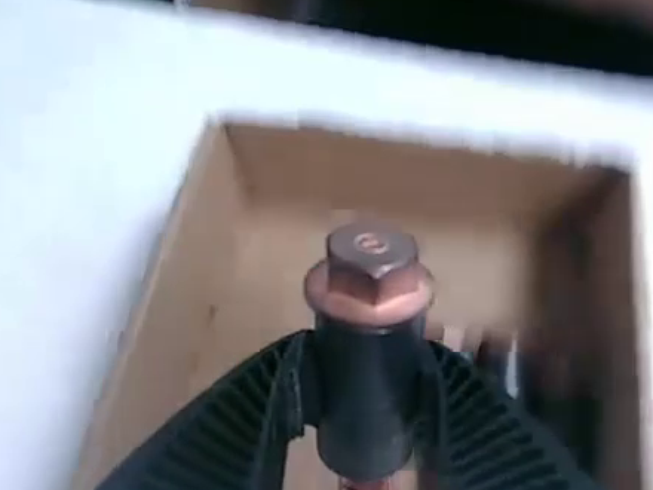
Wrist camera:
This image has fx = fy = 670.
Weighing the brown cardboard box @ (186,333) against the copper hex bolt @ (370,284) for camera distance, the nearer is the copper hex bolt.
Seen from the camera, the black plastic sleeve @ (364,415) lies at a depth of one hundred twenty-one millimetres.
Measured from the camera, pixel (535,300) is two hundred fifty millimetres away.
